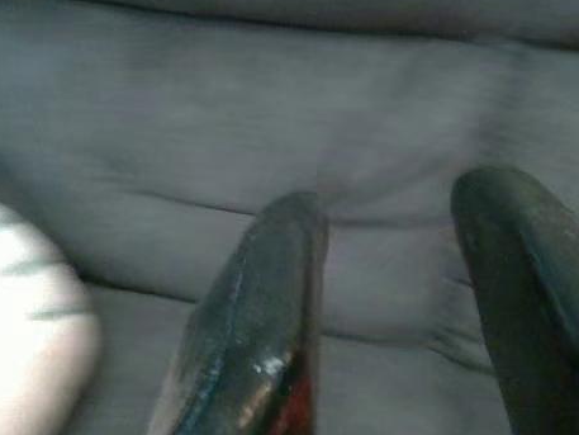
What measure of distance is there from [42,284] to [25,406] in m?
0.110

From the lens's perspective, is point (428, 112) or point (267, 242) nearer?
point (267, 242)

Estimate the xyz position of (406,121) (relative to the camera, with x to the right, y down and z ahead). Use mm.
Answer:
(115, -95, 495)

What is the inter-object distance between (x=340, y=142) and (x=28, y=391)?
34.1 centimetres

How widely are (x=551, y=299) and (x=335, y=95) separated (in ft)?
1.522

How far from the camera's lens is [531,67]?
0.461m

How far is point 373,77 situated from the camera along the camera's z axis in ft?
1.625

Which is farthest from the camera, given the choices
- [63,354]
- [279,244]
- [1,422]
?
[63,354]

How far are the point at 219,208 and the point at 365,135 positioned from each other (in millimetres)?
173

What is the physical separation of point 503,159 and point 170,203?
1.140ft

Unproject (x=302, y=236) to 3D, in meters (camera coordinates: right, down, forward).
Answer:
(0.002, 0.003, 0.073)

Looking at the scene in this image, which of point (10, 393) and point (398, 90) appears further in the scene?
point (398, 90)

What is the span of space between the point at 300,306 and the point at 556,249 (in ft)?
0.109

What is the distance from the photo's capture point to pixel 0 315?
16.25 inches

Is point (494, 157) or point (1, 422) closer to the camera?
point (1, 422)

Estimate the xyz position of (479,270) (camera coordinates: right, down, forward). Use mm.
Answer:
(31, 9, 82)

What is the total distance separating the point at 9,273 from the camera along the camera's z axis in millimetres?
445

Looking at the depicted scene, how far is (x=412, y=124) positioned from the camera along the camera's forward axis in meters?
0.495

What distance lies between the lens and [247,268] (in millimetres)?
67

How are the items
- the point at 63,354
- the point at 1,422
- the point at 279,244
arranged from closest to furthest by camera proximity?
the point at 279,244
the point at 1,422
the point at 63,354

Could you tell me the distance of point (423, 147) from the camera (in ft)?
1.633

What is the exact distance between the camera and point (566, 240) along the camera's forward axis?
0.065 meters

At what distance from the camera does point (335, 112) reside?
1.661 feet
